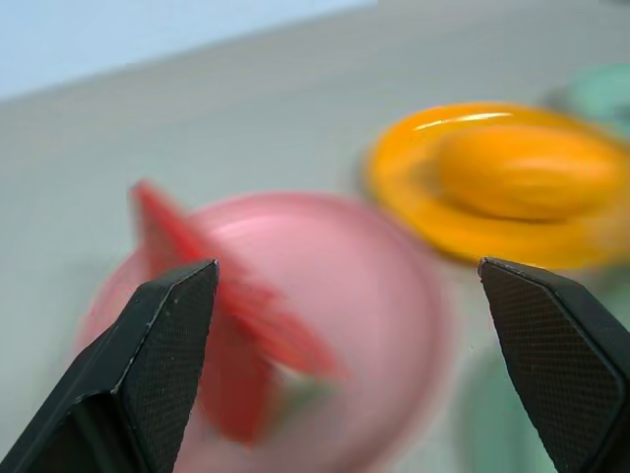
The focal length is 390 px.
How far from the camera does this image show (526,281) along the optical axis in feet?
0.265

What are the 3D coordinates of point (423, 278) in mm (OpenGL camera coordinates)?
(64, -23, -230)

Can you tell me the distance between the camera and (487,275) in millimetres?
98

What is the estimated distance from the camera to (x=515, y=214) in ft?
0.833

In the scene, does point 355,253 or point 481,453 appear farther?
point 355,253

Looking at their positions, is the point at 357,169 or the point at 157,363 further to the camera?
the point at 357,169

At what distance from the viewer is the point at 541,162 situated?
0.247 m

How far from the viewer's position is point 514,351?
3.40 inches

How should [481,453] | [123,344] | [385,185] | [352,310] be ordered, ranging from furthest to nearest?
[385,185]
[352,310]
[481,453]
[123,344]

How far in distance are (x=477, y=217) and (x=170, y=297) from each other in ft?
0.766

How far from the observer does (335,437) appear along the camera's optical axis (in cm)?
16.9

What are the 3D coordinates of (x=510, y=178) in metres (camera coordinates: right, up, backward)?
(0.128, 0.039, -0.252)

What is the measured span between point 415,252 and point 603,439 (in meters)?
0.184

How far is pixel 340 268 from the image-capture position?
9.43 inches

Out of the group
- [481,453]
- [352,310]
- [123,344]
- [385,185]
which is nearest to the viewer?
[123,344]

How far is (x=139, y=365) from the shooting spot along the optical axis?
2.43 inches

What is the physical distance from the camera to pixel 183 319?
3.07 inches

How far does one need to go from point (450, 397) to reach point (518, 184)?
14.9 centimetres

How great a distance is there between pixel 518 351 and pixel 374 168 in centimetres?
23.2

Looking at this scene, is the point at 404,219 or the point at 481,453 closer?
the point at 481,453

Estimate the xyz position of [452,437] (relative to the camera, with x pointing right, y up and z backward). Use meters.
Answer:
(0.060, -0.087, -0.168)

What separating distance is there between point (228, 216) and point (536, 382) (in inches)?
9.12

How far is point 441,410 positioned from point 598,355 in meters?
0.131
